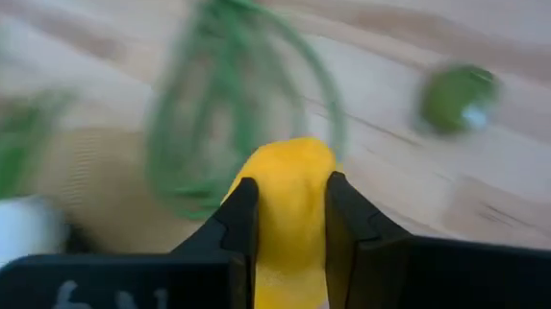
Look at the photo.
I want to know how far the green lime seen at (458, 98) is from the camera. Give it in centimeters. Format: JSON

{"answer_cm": 21.3}

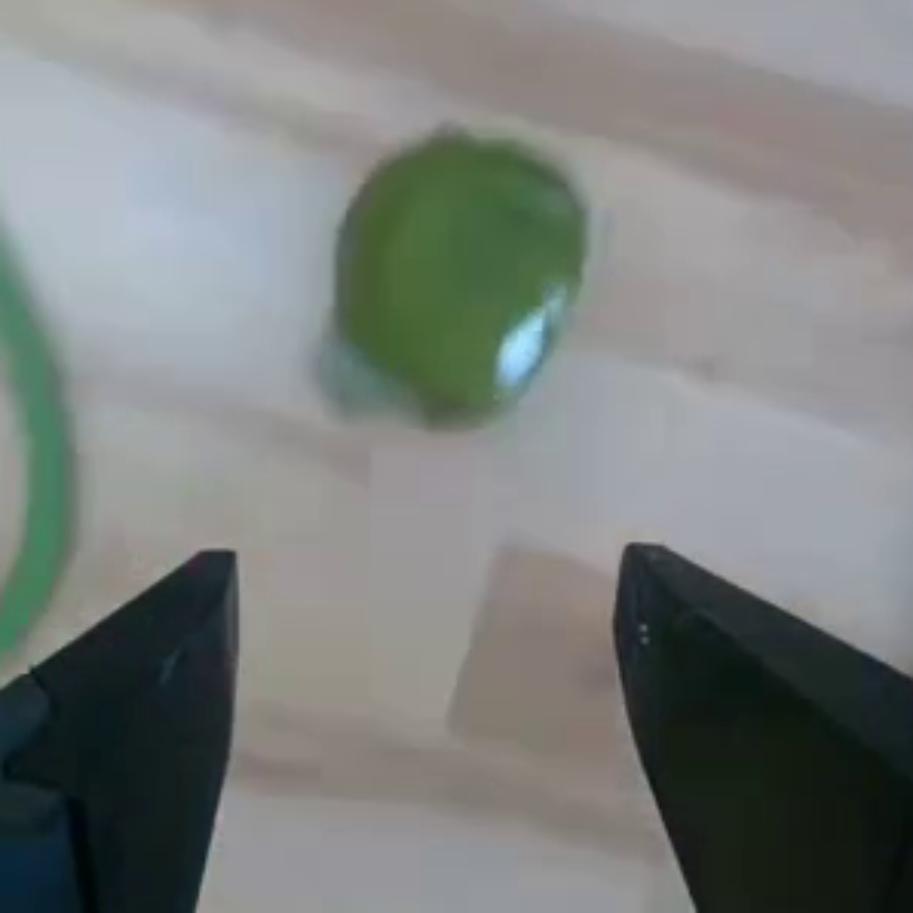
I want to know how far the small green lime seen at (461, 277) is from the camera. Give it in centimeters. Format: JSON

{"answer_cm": 18.0}

